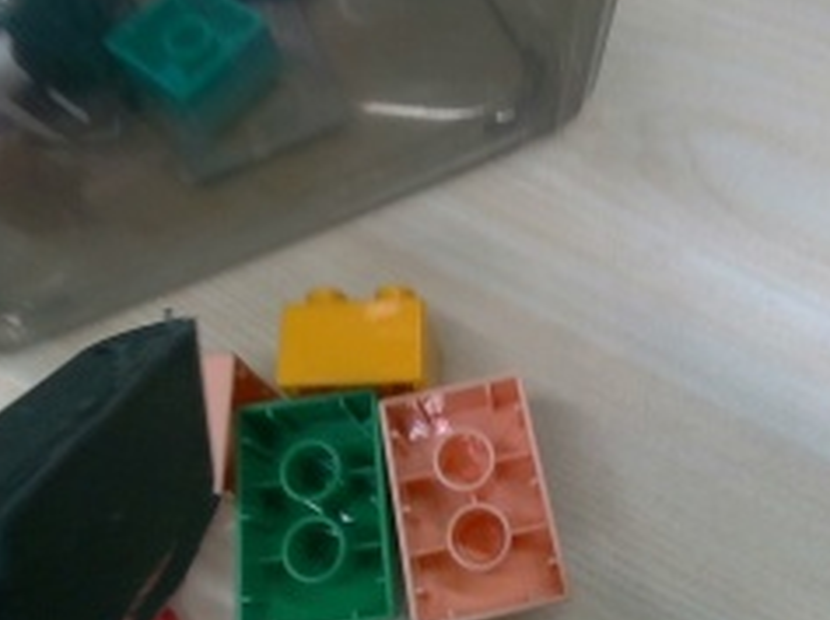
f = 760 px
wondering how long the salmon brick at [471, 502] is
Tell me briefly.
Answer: close to 4.7 centimetres
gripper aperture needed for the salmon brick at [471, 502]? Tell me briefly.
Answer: Somewhere near 3.1 centimetres.
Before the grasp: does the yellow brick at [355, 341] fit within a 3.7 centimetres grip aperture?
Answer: yes
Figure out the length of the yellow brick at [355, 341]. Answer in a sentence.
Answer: I'd put the yellow brick at [355, 341] at 3.2 centimetres.
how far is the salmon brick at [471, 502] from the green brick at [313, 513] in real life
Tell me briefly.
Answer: Estimated: 3.4 centimetres.
